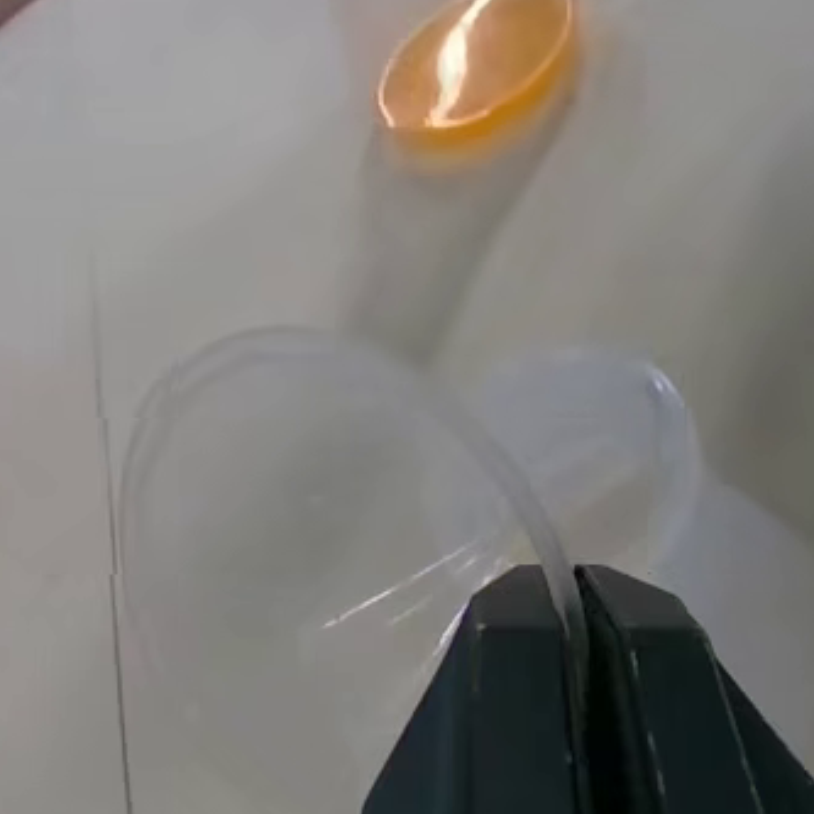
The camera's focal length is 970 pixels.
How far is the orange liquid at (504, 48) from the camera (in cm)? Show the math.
Actual size ≈ 9.8 cm
Opposite edges: (390, 130), (573, 0)
Size in pixels = √((573 − 390)² + (130 − 0)²) = 224 px
Distance from the camera = focal length × actual size ÷ size in pixels = 970 × 9.8 ÷ 224 = 42.4 cm
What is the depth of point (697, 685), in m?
0.072
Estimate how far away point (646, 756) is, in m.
0.066
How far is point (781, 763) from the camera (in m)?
0.068
